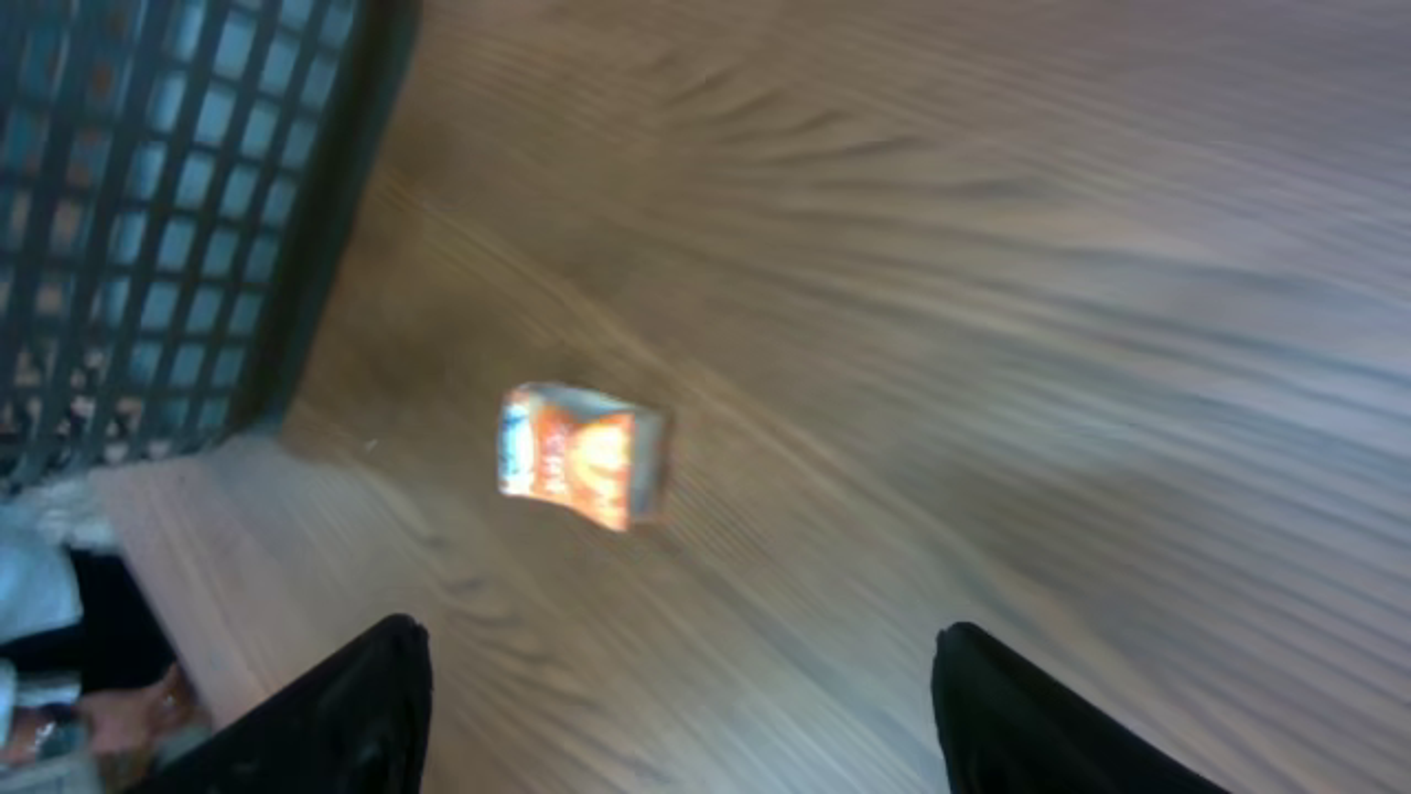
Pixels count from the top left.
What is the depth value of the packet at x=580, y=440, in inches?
12.1 in, roughly.
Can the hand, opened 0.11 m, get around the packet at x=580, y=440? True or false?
true
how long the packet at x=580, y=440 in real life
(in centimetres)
around 7.9 cm
